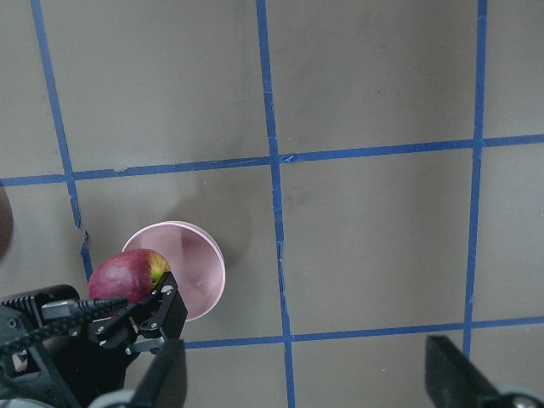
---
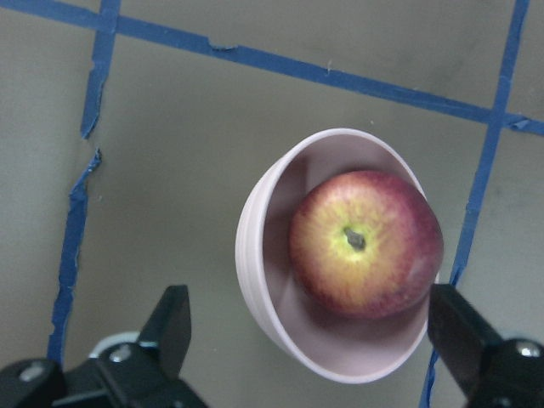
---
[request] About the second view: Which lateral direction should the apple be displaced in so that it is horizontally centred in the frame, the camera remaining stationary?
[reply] left
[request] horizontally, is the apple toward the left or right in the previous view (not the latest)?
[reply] left
